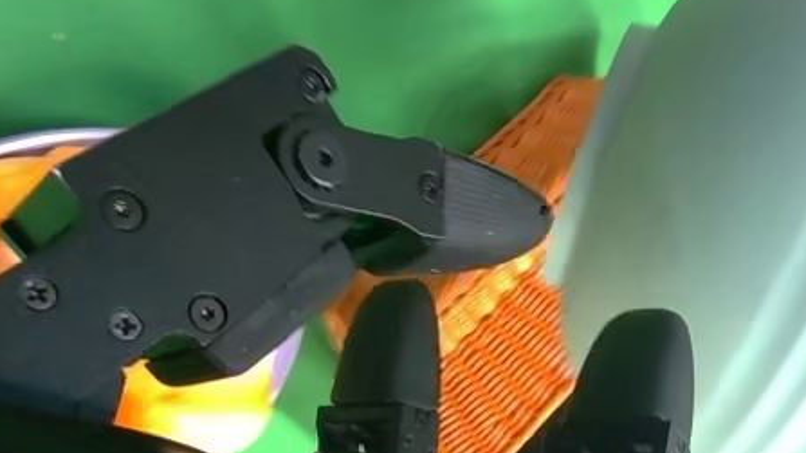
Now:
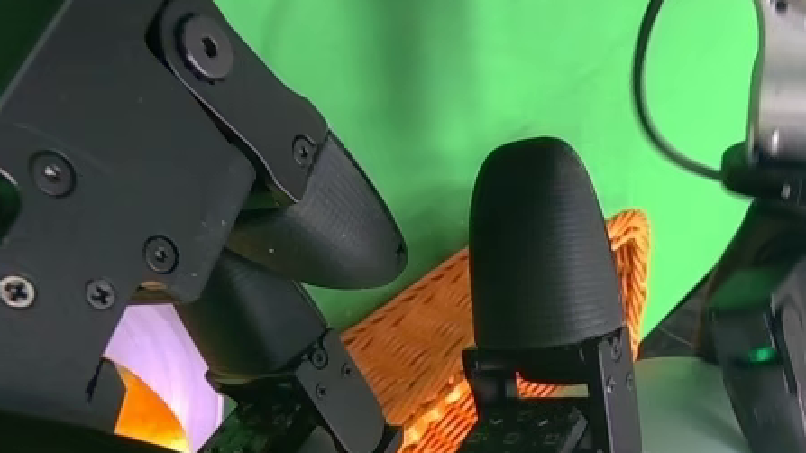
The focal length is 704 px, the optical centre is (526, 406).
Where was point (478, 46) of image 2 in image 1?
out of view
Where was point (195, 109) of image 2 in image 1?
on the gripper
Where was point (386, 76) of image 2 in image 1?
out of view
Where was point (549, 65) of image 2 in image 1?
out of view
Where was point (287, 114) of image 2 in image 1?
on the gripper
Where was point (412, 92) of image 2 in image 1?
out of view
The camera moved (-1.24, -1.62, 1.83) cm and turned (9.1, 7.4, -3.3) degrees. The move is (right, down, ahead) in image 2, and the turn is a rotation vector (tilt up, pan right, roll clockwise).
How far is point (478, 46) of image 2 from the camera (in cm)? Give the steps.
In image 1: out of view, so can't triangulate
Depth ~ 36.3 cm
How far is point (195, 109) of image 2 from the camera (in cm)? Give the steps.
In image 1: it moves with the camera, so can't triangulate
Depth ~ 6.9 cm
